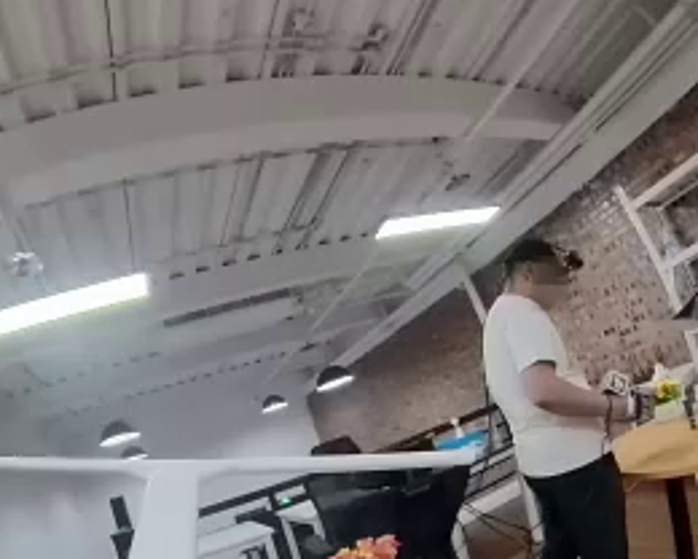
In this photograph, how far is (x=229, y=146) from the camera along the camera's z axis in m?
1.992

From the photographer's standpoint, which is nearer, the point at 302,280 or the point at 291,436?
the point at 302,280

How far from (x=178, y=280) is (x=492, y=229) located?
3299mm

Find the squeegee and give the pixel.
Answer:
[159,528]

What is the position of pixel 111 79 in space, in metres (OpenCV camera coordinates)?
(-0.973, -1.001, 1.673)

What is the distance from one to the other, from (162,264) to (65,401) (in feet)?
6.969

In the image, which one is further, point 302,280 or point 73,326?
point 302,280

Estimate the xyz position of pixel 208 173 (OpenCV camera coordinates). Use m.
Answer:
(-0.840, -0.710, 2.574)

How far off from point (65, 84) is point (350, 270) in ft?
10.188

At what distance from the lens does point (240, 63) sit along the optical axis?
2.054 metres

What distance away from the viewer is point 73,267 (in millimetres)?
2526

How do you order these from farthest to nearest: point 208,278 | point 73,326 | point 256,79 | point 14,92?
point 208,278 > point 73,326 > point 256,79 > point 14,92

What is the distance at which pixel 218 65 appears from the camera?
198.9 centimetres

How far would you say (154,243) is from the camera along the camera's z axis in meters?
2.859

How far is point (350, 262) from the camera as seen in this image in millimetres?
4333

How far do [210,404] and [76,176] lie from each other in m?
3.933

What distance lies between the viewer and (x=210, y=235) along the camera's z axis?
3170 millimetres

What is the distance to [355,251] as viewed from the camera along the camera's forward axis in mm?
4441
